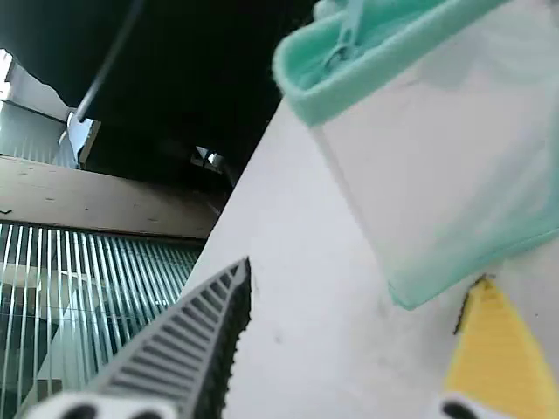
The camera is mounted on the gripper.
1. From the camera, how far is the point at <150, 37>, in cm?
Around 57.9cm.
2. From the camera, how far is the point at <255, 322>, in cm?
Around 44.9cm.
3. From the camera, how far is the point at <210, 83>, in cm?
Around 68.7cm.
